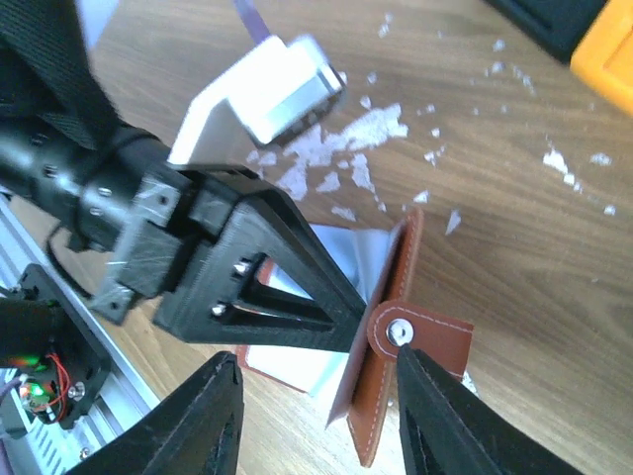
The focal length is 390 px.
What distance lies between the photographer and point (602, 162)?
0.614 ft

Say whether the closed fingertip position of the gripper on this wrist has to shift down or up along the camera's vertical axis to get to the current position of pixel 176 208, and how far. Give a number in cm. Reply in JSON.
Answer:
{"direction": "up", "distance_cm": 4.4}

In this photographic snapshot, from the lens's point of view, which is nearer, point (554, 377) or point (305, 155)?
point (554, 377)

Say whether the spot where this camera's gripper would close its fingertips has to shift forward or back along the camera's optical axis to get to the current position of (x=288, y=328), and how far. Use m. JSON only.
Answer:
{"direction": "forward", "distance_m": 0.073}

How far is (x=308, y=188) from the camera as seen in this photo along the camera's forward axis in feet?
0.896

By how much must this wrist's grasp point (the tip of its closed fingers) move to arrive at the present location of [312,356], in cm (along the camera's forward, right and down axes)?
(14.0, -0.4, 3.9)

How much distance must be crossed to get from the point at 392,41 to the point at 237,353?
9.55 inches

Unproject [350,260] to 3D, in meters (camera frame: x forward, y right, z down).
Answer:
(0.229, 0.019, 0.013)

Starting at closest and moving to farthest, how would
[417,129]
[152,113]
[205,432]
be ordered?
[205,432] → [417,129] → [152,113]

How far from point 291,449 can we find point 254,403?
0.038m

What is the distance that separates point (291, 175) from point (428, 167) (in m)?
0.101

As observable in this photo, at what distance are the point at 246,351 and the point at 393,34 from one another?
0.243m

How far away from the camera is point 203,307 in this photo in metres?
0.157

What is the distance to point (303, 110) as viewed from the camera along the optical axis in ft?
0.471

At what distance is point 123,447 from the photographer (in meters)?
0.055

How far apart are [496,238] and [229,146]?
144mm

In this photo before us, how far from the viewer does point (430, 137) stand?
0.777ft

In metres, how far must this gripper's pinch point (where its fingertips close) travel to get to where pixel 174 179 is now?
0.082

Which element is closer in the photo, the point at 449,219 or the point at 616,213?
the point at 616,213

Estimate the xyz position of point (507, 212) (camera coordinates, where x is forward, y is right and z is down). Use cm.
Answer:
(20.3, 10.0, -1.4)

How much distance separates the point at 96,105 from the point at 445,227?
7.14 inches

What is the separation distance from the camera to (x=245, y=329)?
0.165m

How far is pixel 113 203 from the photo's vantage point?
0.522 ft

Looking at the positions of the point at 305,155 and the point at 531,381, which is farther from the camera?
the point at 305,155

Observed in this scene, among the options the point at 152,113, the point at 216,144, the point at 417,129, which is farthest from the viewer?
the point at 152,113

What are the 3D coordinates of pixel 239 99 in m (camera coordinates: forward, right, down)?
(0.145, -0.029, -0.052)

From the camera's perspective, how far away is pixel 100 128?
0.162 m
